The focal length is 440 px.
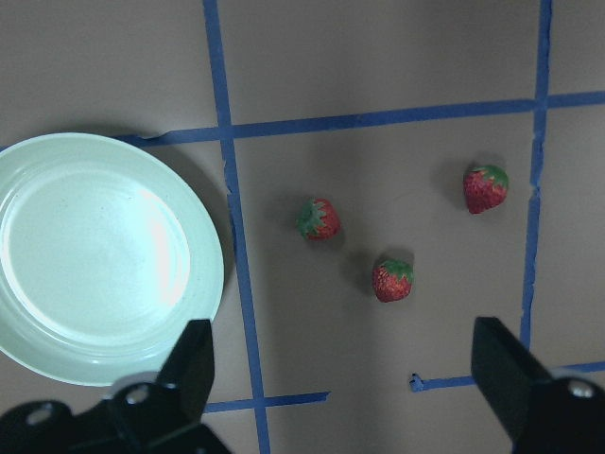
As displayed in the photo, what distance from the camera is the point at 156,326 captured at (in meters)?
0.36

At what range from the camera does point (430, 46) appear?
0.32m

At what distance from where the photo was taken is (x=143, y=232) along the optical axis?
13.21 inches

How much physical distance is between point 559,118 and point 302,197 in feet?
0.67

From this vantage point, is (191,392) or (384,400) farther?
(384,400)

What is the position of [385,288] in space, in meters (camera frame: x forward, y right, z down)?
(0.338, 0.058, 0.048)

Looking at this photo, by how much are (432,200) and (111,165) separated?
0.24 meters

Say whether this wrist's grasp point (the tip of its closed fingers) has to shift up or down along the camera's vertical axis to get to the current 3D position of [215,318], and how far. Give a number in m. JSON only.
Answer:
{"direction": "down", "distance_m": 0.039}

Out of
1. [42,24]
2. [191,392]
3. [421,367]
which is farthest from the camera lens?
[421,367]

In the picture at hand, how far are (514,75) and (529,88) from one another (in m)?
0.02

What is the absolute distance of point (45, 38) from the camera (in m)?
0.30

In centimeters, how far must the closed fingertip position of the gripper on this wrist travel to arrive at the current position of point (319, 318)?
21.8

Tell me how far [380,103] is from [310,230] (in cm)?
10.7

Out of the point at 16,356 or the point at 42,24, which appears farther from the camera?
the point at 16,356

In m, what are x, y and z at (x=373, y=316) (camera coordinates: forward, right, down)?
(0.377, 0.054, 0.078)

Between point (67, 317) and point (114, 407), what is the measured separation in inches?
11.78

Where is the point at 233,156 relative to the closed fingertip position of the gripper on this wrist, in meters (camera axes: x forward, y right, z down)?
(0.171, -0.069, -0.090)

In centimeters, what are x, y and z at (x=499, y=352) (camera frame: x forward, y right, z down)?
(12.3, 5.3, 3.5)

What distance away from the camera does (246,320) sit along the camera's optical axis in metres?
0.37

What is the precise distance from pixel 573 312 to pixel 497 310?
7.0 centimetres

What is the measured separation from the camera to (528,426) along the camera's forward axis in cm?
7.9

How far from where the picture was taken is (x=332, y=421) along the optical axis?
40.4 centimetres

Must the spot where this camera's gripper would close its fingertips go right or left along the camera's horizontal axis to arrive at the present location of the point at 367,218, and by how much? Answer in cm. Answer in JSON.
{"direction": "right", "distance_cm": 3.4}

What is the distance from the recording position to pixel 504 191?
1.054 feet

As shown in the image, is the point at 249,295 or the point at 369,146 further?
the point at 249,295

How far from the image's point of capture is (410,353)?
38.9 centimetres

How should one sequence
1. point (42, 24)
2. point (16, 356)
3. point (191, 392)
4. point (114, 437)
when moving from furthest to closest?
point (16, 356) → point (42, 24) → point (191, 392) → point (114, 437)
